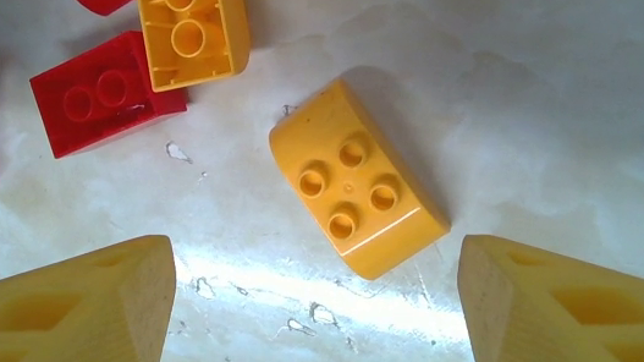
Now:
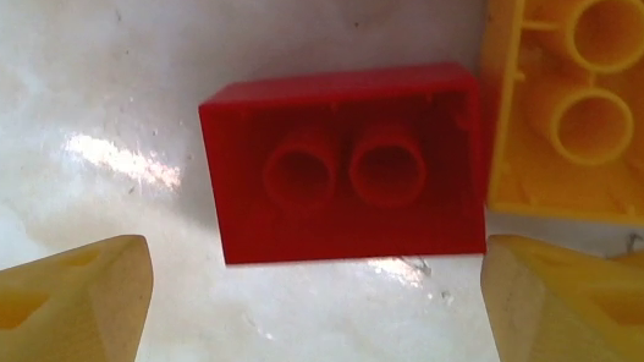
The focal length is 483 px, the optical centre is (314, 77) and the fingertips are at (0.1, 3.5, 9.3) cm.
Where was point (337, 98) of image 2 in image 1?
[87, 59]
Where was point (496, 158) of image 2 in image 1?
[149, 66]
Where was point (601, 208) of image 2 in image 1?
[202, 76]
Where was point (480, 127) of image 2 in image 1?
[140, 53]
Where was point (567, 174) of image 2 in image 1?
[185, 64]
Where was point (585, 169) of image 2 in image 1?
[191, 59]
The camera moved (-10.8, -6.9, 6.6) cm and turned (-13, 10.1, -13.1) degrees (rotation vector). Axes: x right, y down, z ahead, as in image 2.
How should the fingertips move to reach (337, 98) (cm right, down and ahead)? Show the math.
Match in image 1: (87, 59)
Lens distortion: small
Corrected for the turn = (87, 59) rotated by (13, -10.1, 13.1) degrees = (-17, -133)
Parallax in x = -17 - 337 = -354 px
Pixels from centre = -17 - 314 = -331 px
Depth = (focal length * move right - pixels from centre * move ahead) / parallax = (483 * (-10.8) - (-331) * 6.6) / (-354) = (-5216.4 - (-2184.6)) / (-354) = -3031.8 / (-354) = 8.6 cm
Right of the camera = (x - centre x) * depth / focal length = (337 - 314) * 8.6 / 483 = 0.4 cm
Down from the camera = (y - centre y) * depth / focal length = (98 - 77) * 8.6 / 483 = 0.4 cm
Offset = (right, down, depth) - fingertips = (0.4, 0.4, 8.6) - (0.1, 3.5, 9.3) = (0.3, -3.1, -0.7) cm
Would closing now pinch that exact spot? no
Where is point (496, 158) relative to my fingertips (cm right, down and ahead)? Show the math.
Match in image 1: (149, 66)
Lens distortion: small
Corrected for the turn = (149, 66) rotated by (13, -10.1, 13.1) degrees = (59, -104)
Parallax in x = 59 - 496 = -437 px
Pixels from centre = 59 - 314 = -255 px
Depth = (focal length * move right - pixels from centre * move ahead) / parallax = (483 * (-10.8) - (-255) * 6.6) / (-437) = (-5216.4 - (-1683)) / (-437) = -3533.4 / (-437) = 8.1 cm
Right of the camera = (x - centre x) * depth / focal length = (496 - 314) * 8.1 / 483 = 3.1 cm
Down from the camera = (y - centre y) * depth / focal length = (158 - 77) * 8.1 / 483 = 1.4 cm
Offset = (right, down, depth) - fingertips = (3.1, 1.4, 8.1) - (0.1, 3.5, 9.3) = (3.0, -2.1, -1.2) cm
Would closing now pinch that exact spot? no
